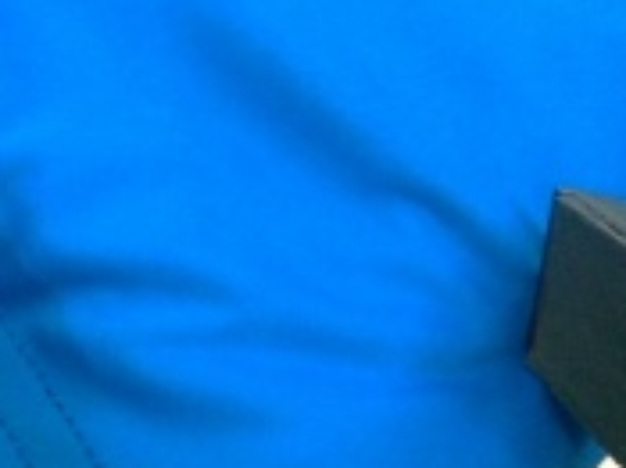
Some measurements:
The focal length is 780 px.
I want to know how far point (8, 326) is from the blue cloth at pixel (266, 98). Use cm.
5.7 centimeters or so.

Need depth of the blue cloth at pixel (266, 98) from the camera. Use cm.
The camera is 13.2 centimeters from the blue cloth at pixel (266, 98).

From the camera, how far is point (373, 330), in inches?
Roughly 4.6 inches.

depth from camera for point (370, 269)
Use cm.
Roughly 12.3 centimeters.

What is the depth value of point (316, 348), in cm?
11.3 centimeters, roughly.

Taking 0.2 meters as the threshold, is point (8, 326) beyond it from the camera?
No.

